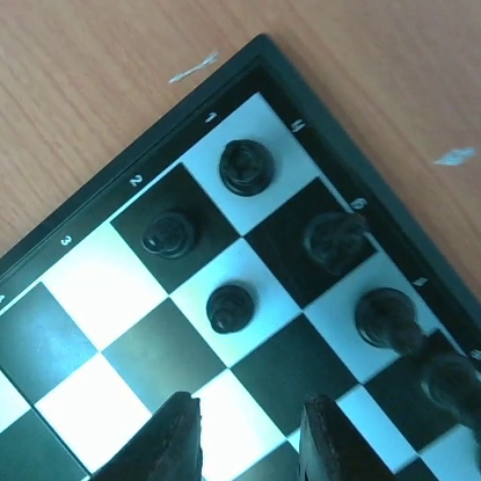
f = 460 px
Weighing the board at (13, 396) against the small black pawn at (230, 310), the one closer to the hand is the small black pawn.
